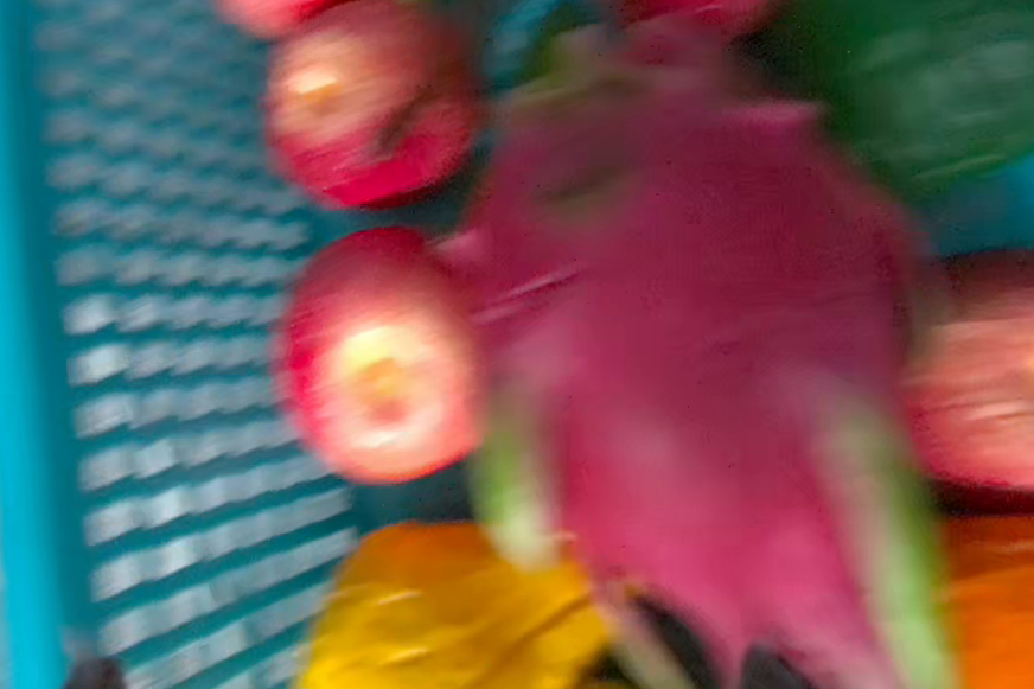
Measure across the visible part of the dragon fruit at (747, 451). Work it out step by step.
Physical size ≈ 7.0 cm
Endpoints: (476, 486), (899, 432)
Size in the image = √((899 - 476)² + (486 - 432)²) = 426 px
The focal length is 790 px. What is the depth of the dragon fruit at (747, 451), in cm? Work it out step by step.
Depth = focal length · physical size / size in the image = 790 · 7.0 / 426 = 13.0 cm
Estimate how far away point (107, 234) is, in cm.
18.8
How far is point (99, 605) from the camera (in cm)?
16.3
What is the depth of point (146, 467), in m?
0.181
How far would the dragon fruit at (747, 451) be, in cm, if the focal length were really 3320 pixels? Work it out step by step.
Depth = focal length · physical size / size in the image = 3320 · 7.0 / 426 = 54.6 cm
